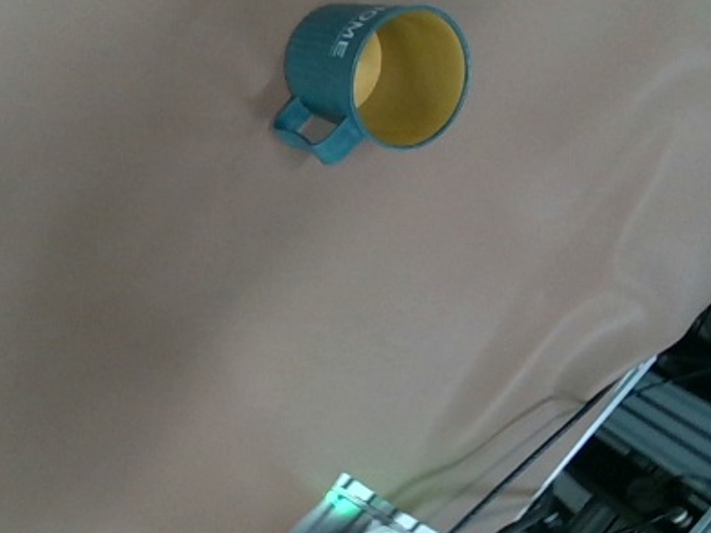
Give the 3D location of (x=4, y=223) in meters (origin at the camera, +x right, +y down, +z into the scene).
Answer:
(-0.209, -0.026, 0.405)

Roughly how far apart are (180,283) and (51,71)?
15.9cm

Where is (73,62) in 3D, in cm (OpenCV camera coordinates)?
(-16.2, -11.7, 39.5)

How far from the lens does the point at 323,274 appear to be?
0.537 m

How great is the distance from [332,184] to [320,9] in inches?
4.74

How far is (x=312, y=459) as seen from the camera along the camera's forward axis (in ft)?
1.960

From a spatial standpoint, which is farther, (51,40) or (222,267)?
(222,267)

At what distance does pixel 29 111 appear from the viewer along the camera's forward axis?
392 mm

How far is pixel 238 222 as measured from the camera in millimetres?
484

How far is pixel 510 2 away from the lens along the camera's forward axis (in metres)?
0.539

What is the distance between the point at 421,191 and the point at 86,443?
12.32 inches

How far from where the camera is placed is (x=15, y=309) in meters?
0.425

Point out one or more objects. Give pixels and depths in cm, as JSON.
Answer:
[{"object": "cup", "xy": [378, 75], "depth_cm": 47.4}]

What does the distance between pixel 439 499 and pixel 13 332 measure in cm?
45.1

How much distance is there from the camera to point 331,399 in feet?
1.916

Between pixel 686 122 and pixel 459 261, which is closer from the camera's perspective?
pixel 459 261

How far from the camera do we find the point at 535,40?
56.4 centimetres

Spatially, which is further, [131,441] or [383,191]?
[383,191]
